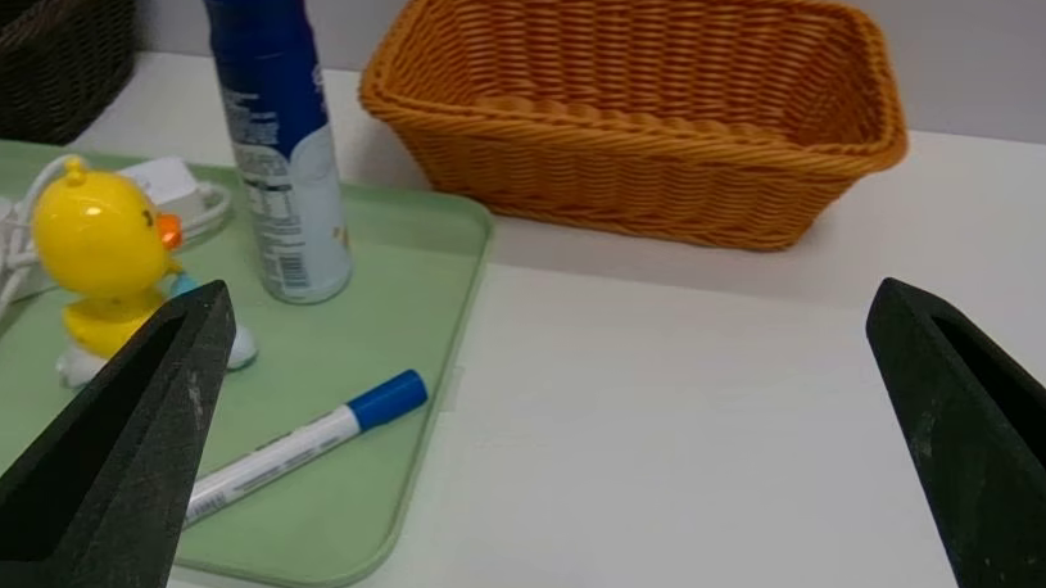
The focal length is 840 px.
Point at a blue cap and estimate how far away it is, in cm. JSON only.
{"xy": [393, 397], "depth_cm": 39.5}
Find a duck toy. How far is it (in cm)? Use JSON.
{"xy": [107, 243], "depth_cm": 34.1}
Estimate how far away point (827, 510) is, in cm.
36.5
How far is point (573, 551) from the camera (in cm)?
35.4
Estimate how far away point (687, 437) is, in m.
0.396
